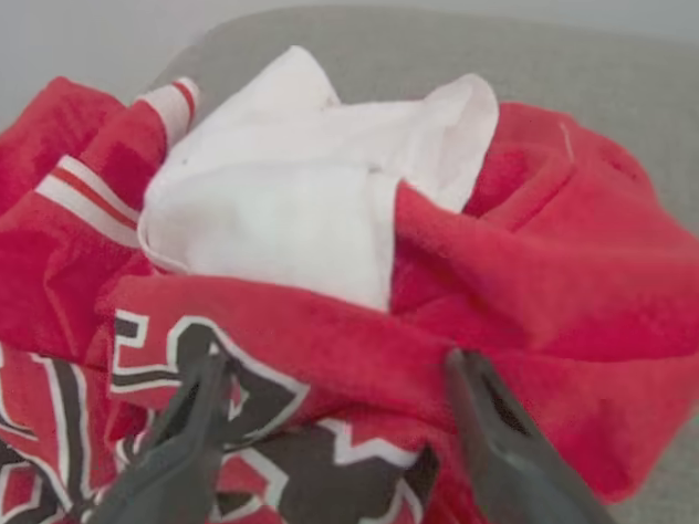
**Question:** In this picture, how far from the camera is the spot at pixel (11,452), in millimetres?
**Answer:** 142 mm

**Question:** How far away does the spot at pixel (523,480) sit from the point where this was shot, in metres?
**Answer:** 0.07 m

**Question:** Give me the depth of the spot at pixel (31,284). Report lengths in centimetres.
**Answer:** 15 cm

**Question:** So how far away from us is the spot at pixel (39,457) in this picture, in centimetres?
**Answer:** 14 cm

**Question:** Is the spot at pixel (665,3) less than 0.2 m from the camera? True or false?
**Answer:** False

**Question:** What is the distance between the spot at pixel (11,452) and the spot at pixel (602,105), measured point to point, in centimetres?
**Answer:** 29 cm

